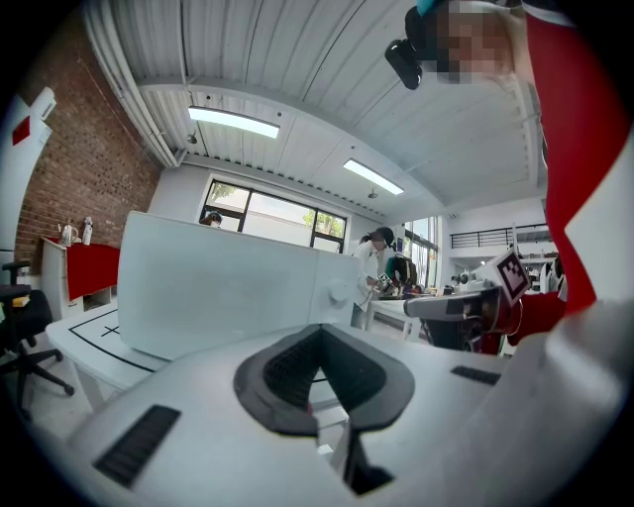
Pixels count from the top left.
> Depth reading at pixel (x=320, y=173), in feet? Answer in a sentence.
The depth is 9.2 ft.
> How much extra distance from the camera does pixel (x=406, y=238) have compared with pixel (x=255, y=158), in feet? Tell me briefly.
Roughly 9.0 ft.
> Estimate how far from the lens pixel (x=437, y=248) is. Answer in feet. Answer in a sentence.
I'd estimate 18.3 ft.
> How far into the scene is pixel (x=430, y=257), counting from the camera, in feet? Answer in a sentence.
I'd say 18.1 ft.
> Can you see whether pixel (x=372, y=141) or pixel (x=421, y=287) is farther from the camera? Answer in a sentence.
Pixel (x=421, y=287), it's more distant.
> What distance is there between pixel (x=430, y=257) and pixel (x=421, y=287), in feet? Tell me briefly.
Around 9.2 ft.
